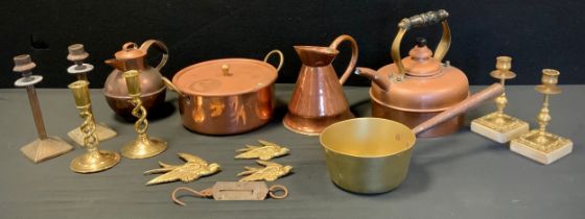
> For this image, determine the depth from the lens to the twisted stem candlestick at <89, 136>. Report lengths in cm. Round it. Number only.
187
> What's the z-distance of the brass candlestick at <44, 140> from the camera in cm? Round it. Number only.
197
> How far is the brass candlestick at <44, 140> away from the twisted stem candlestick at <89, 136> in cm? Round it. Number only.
16
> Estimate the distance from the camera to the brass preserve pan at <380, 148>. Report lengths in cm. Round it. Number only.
188
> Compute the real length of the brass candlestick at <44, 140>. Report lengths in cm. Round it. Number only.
24
